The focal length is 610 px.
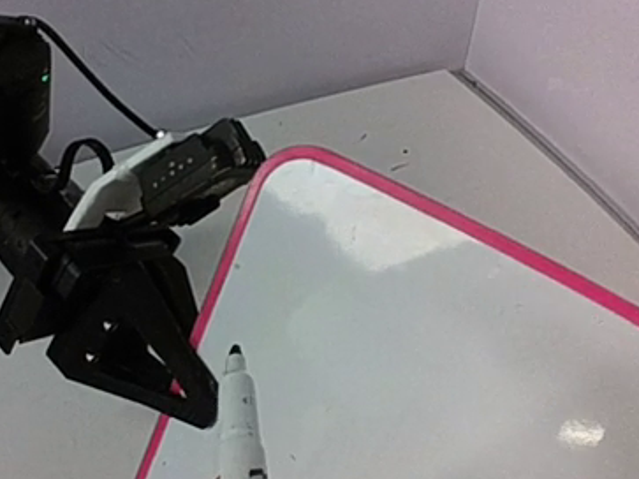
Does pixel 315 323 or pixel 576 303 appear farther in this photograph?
pixel 315 323

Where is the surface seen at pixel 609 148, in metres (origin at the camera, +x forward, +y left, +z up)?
(0.663, -0.347, 0.105)

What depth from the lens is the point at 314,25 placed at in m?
0.69

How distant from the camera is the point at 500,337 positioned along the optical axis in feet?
0.69

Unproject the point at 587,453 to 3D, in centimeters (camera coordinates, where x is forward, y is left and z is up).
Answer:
(20.0, -10.0, -7.7)

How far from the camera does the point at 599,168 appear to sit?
687mm

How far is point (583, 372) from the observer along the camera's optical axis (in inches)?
7.87

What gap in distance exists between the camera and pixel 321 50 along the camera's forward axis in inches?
28.32

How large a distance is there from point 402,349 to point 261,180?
3.46 inches

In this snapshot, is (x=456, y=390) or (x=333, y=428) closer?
(x=456, y=390)

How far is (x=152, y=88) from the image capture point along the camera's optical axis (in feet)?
2.10

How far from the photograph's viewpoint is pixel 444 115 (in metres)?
0.73

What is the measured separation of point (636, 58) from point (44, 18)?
2.027 ft

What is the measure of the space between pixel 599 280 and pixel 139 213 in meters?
0.47

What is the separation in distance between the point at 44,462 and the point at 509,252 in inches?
14.15

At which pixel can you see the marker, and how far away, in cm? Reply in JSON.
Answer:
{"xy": [242, 456], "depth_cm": 10.1}

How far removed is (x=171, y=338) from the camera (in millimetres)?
257

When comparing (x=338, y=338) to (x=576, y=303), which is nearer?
(x=576, y=303)
